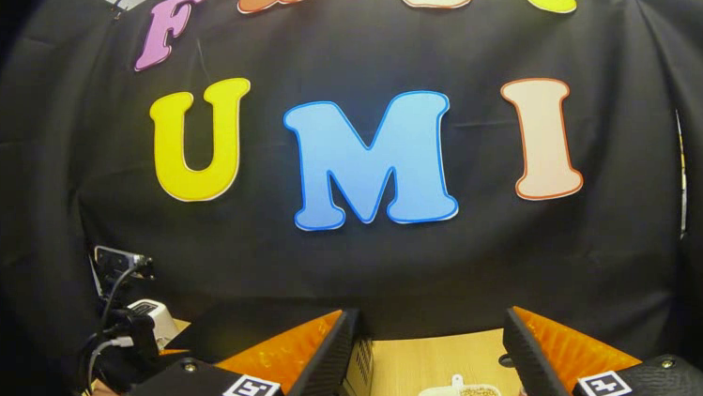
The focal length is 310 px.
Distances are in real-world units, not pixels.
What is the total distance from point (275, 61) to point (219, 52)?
17.3 cm

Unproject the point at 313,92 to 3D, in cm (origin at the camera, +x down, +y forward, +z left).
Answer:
(-24.3, 58.2, 8.6)

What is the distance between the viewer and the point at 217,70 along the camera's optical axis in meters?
0.601

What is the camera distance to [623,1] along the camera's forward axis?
370mm

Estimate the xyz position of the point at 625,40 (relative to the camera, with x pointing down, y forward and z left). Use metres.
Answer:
(-0.463, 0.403, -0.652)

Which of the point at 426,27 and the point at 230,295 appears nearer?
the point at 426,27

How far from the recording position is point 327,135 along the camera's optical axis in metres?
0.589

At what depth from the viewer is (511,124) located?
0.530 meters

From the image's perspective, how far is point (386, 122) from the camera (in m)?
0.571

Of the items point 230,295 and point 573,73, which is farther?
point 230,295

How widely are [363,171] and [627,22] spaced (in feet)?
2.744

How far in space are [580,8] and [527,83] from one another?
349 mm

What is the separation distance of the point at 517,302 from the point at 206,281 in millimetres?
759

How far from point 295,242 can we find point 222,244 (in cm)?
18.7

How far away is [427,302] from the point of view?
0.613 meters

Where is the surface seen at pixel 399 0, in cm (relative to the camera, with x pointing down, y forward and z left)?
(-51.2, 54.0, -7.7)

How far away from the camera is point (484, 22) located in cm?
51.4

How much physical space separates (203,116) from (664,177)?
111.8 centimetres

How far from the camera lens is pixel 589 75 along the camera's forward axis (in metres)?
0.467

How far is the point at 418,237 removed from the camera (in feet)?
1.943
